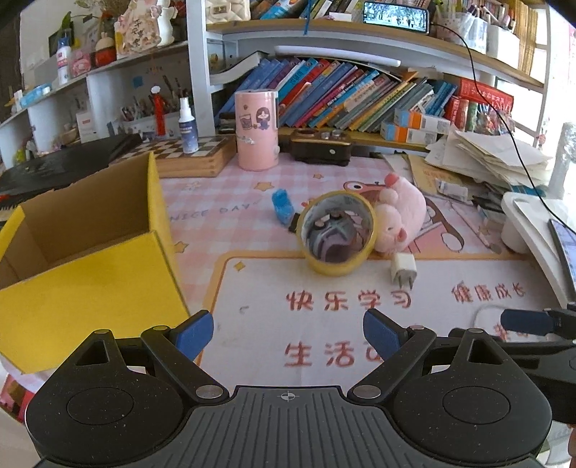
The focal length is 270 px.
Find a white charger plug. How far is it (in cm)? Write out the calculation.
Location: (403, 270)
Edges: (403, 252), (403, 286)
Apparent size = 286 - 252 = 34 px
Real size ≈ 3.8 cm
Distance from the camera = focal length × real size / apparent size = 270 × 3.8 / 34 = 30.2 cm
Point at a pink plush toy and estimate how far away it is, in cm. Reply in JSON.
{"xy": [400, 212], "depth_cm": 30.3}
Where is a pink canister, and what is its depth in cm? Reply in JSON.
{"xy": [256, 130], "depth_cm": 47.4}
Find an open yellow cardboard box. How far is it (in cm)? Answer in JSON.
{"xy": [86, 274], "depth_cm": 15.8}
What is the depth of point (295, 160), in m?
0.57
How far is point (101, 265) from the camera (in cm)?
16.2
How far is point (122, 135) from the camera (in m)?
0.62
